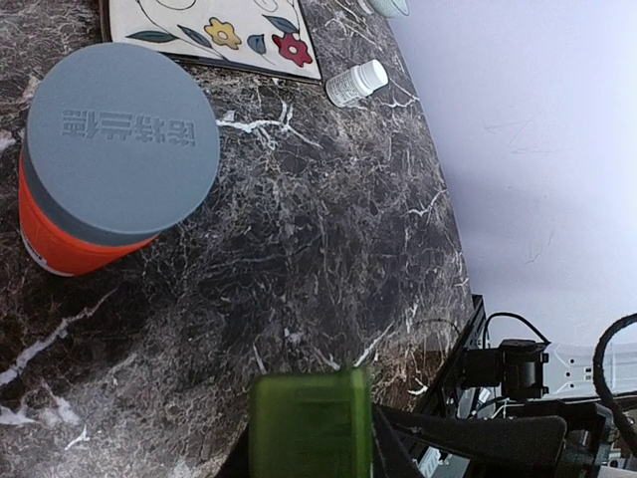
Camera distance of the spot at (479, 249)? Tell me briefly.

I'd estimate 63.2 cm.

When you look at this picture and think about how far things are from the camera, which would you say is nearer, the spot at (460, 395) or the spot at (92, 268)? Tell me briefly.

The spot at (92, 268) is nearer the lens.

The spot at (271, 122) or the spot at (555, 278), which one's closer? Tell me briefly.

Looks like the spot at (271, 122).

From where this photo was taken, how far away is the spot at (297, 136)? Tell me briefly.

It's 28.6 cm away.

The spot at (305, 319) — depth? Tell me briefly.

25.4 cm from the camera.

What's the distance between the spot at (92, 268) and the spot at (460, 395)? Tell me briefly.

roughly 52.2 cm

